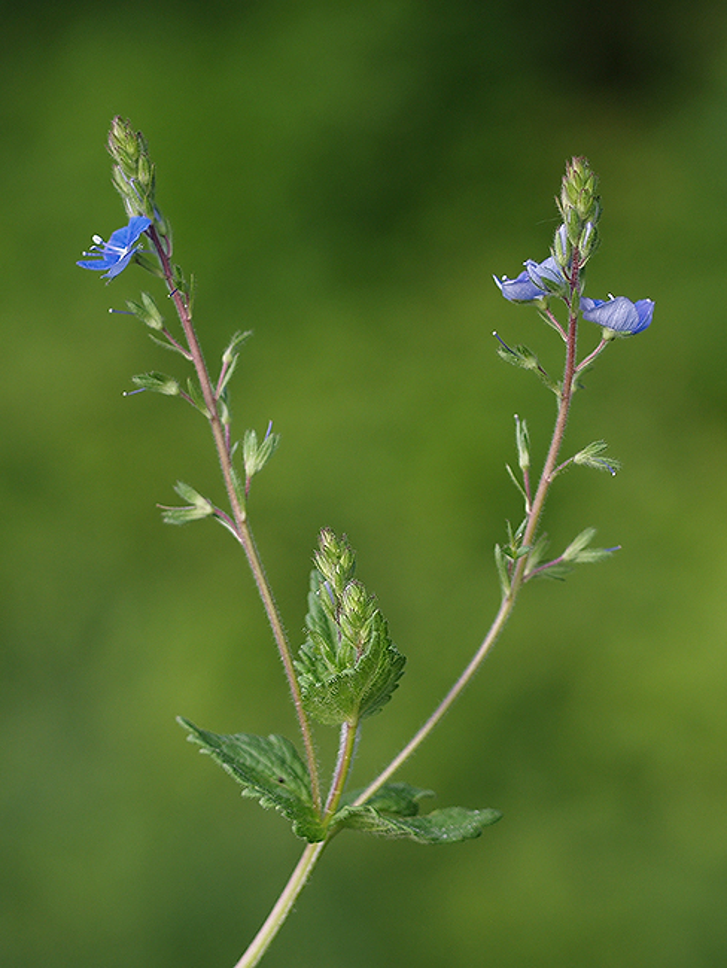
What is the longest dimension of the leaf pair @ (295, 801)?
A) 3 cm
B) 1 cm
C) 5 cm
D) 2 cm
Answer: C) 5 cm
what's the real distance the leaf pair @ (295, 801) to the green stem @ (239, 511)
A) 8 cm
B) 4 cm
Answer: B) 4 cm
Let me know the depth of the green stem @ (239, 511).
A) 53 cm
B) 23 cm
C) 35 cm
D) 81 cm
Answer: B) 23 cm
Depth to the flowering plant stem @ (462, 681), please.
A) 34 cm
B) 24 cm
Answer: B) 24 cm
